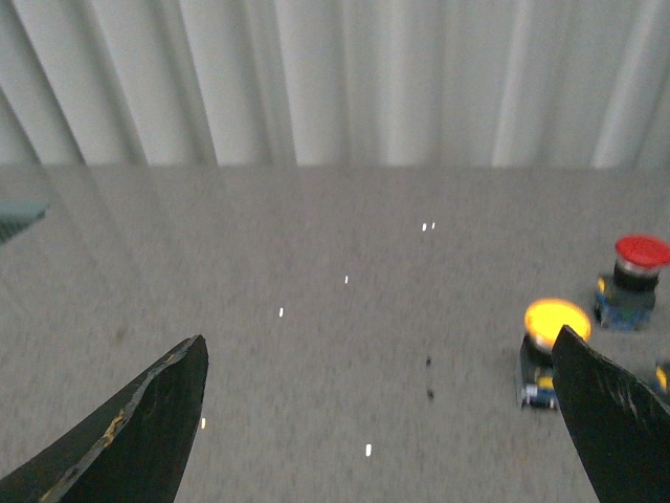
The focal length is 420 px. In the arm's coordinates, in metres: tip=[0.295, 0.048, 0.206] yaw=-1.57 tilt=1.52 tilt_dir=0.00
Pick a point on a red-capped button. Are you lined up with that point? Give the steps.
Red-capped button: pixel (647, 252)
Where the gripper would land if lowered straight down: below the picture
Gap right in the picture ≈ 0.213 m
Gap up in the picture ≈ 0.182 m
Picture right, in the arm's axes = (cos(yaw), sin(yaw)) = (cos(-1.57), sin(-1.57)) = (0.001, -1.000)
Picture up, in the arm's axes = (-sin(yaw), cos(yaw)) = (1.000, 0.001)
Move = gap right × picture right + gap up × picture up = 0.213 × (0.001, -1.000) + 0.182 × (1.000, 0.001) = (0.182, -0.213) m
New position = tip + move = (0.295, 0.048) + (0.182, -0.213) = (0.477, -0.165) m
Distance to move = √(0.182² + (-0.213)²) = 0.280 m
Lined up (within 0.02 m)? 0.280 ≥ 0.02, so no
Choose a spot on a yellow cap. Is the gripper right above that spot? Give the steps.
Yellow cap: pixel (548, 314)
Where the gripper would land if lowered straight down: below the picture
Gap right in the picture ≈ 0.117 m
Gap up in the picture ≈ 0.124 m
Picture right, in the arm's axes = (cos(yaw), sin(yaw)) = (cos(-1.57), sin(-1.57)) = (0.001, -1.000)
Picture up, in the arm's axes = (-sin(yaw), cos(yaw)) = (1.000, 0.001)
Move = gap right × picture right + gap up × picture up = 0.117 × (0.001, -1.000) + 0.124 × (1.000, 0.001) = (0.124, -0.117) m
New position = tip + move = (0.295, 0.048) + (0.124, -0.117) = (0.419, -0.069) m
Distance to move = √(0.124² + (-0.117)²) = 0.170 m
Lined up (within 0.02 m)? 0.170 ≥ 0.02, so no
